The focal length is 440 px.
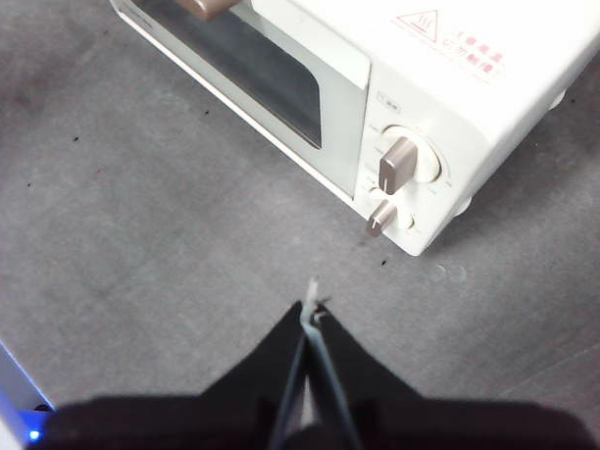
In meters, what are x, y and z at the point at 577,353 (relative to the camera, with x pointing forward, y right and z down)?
(0.332, 0.211, 0.098)

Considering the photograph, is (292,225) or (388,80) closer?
(388,80)

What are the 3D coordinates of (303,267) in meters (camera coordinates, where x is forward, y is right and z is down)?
(0.366, 0.003, 0.035)

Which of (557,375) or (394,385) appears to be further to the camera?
(557,375)

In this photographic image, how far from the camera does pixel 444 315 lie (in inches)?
13.65

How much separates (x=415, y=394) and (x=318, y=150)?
25.3 cm

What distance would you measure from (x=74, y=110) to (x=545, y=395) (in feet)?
1.543

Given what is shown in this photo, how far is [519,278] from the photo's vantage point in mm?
353

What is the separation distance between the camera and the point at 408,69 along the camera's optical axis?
18.4 centimetres

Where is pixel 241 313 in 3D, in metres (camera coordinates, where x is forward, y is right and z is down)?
(0.356, -0.047, 0.071)

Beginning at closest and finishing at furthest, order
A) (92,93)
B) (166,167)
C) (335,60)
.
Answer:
(335,60)
(166,167)
(92,93)

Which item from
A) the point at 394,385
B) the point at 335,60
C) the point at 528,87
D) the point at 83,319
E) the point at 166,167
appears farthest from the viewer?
the point at 166,167

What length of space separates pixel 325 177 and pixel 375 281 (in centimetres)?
9.4

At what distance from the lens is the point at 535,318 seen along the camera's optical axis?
342 millimetres

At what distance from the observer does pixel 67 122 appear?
0.421 meters

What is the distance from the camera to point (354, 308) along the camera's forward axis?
0.352 meters

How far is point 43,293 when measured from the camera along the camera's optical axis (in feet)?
1.207

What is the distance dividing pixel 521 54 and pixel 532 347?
0.790 feet

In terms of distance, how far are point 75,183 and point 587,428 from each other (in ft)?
1.493

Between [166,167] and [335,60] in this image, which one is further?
[166,167]

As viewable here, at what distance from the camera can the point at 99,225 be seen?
386 millimetres

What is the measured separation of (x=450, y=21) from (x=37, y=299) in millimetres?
361

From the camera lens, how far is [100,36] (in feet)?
1.489
